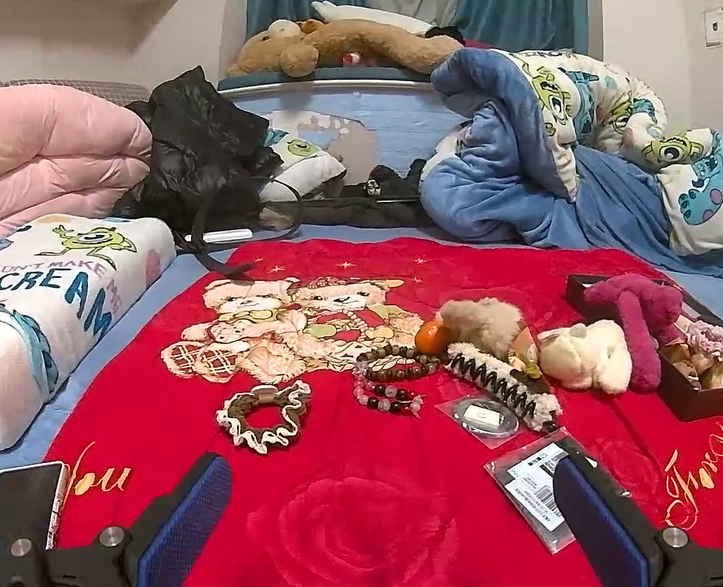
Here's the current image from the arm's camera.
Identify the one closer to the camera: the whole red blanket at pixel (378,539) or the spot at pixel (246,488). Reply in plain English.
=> Closer: the whole red blanket at pixel (378,539)
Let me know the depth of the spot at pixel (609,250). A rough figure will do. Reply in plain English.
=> Close to 0.76 m.
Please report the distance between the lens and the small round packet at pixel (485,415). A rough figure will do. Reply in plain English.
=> Maybe 0.28 m.
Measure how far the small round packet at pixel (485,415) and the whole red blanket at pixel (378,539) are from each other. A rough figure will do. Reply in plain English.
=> Estimated: 0.14 m.
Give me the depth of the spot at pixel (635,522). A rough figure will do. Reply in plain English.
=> That's 0.06 m.
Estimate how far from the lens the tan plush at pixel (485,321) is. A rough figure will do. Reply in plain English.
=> 0.34 m, roughly.
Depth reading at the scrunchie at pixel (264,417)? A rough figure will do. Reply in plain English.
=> 0.27 m, roughly.
